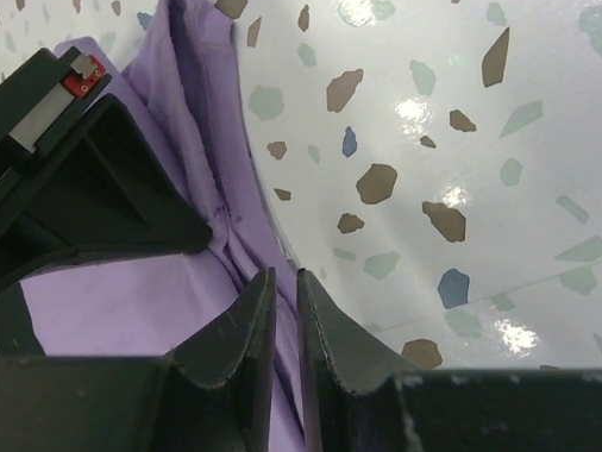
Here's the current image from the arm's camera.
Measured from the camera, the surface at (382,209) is 19 cm away.
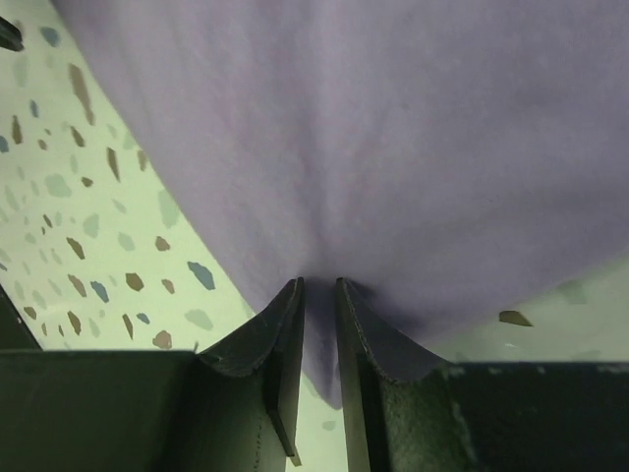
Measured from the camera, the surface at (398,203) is 13 cm away.
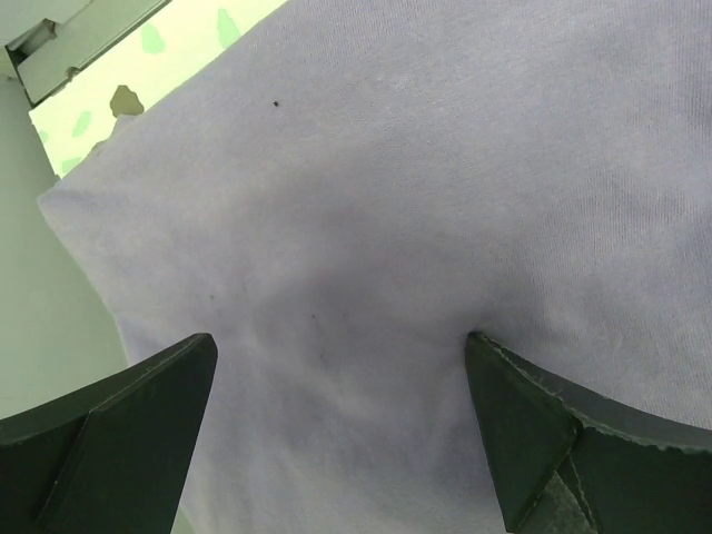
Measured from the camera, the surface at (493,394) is 12 cm away.
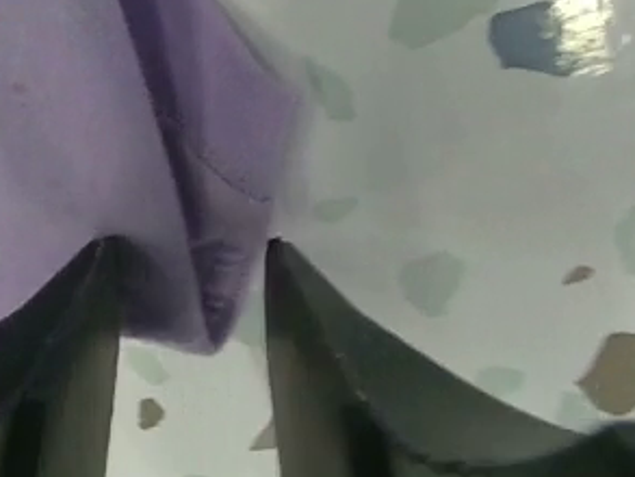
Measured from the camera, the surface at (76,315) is 11 cm away.
